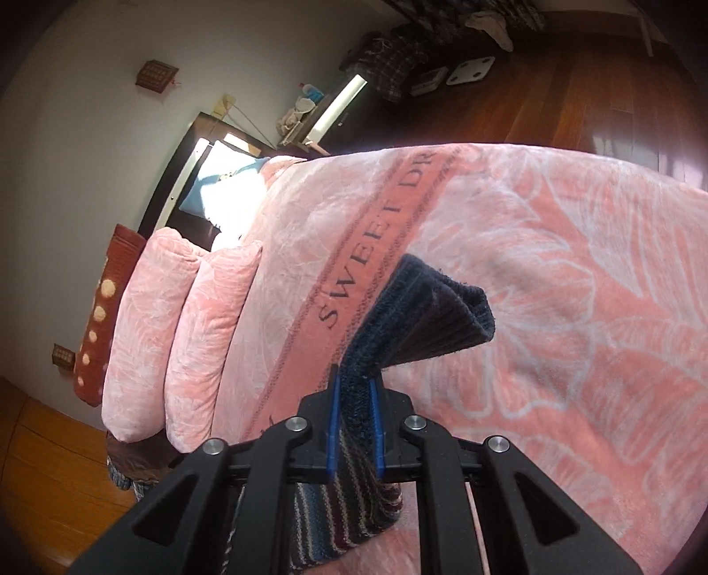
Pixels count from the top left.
measured distance the bedspread near (x=553, y=310) to the bedside table near (x=323, y=120)	135.0 centimeters
point (x=471, y=400) vs point (x=376, y=129) nearer	point (x=471, y=400)
estimated depth of the bedside table near (x=323, y=120)	111.3 centimeters
closest between point (x=207, y=280) and the bedspread near (x=553, y=310)	the bedspread near (x=553, y=310)
direct distance point (x=471, y=400)–point (x=362, y=191)	34.1 centimeters
point (x=549, y=436) camera range	11.2 centimeters
point (x=376, y=129) → point (x=549, y=436) length	153.9 centimeters
3D distance between point (x=207, y=280) and point (x=435, y=440)	70.6 centimeters
